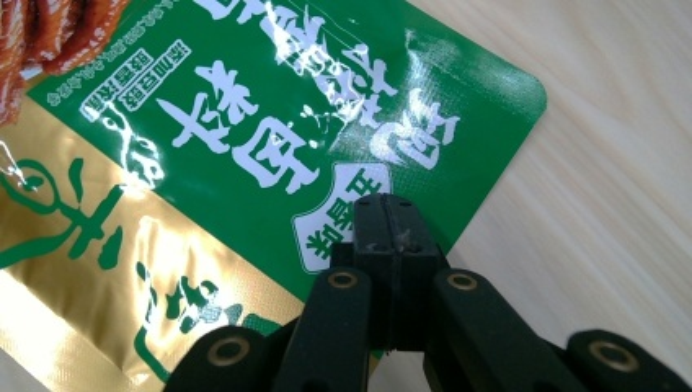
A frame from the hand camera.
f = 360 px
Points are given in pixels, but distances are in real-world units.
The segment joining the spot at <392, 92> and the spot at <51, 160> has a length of 12.0 cm.
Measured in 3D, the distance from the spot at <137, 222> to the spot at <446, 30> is 12.9 cm.
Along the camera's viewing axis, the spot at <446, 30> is 13.3 cm out.
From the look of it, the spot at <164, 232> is 11.5 cm from the camera.
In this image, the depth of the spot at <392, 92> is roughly 12.7 cm.
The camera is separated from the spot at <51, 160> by 12.0 cm.
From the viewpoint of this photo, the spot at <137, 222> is 11.6 cm away.
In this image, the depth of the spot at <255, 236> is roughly 11.5 cm.
